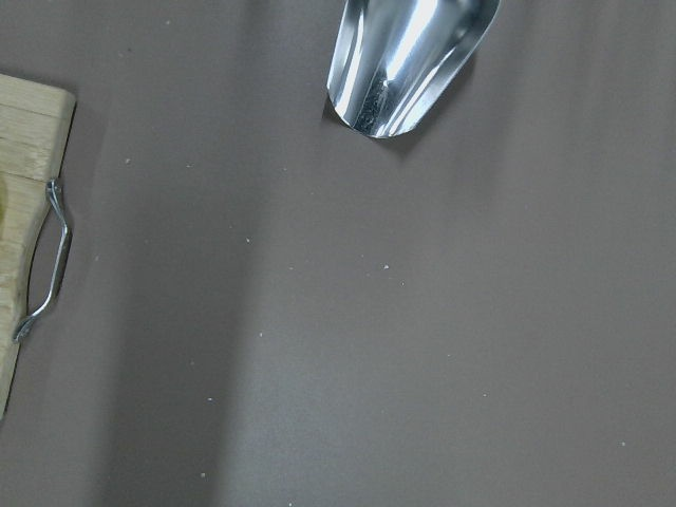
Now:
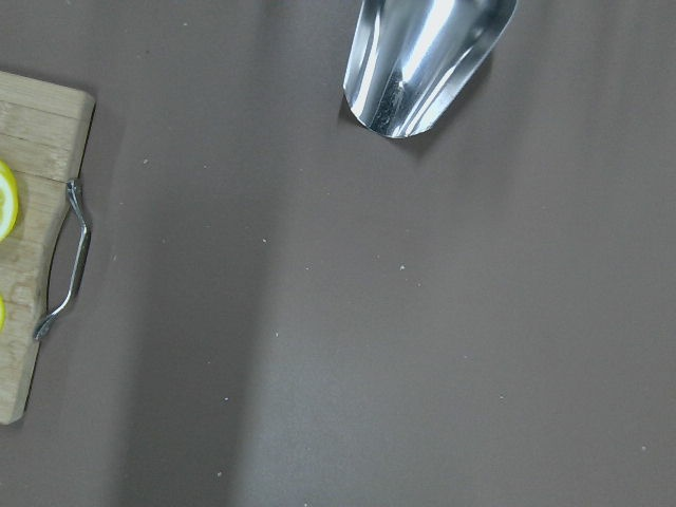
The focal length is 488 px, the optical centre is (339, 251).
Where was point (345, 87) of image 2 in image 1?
[329, 86]
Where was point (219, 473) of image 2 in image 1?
[202, 474]
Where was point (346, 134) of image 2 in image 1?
[330, 134]
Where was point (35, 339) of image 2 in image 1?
[15, 340]
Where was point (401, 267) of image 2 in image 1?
[385, 267]
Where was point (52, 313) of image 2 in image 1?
[32, 314]
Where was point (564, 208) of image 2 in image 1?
[546, 208]
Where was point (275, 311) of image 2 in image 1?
[259, 311]
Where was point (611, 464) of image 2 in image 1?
[592, 460]
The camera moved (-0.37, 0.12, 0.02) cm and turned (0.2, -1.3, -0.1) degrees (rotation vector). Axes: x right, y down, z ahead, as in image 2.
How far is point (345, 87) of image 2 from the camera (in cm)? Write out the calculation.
Match in image 1: (329, 86)
Lens distortion: small
Without the rotation = (329, 86) rotated by (-0.2, 1.3, 0.1) degrees = (340, 88)
Disparity in x = 340 − 345 = -5 px, too small to triangulate
Estimated depth ≈ 34.3 cm
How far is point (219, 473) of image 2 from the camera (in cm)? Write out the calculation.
Match in image 1: (202, 474)
Lens distortion: small
Without the rotation = (202, 474) rotated by (-0.2, 1.3, 0.1) degrees = (213, 474)
Disparity in x = 213 − 219 = -6 px, too small to triangulate
Estimated depth ≈ 36.1 cm
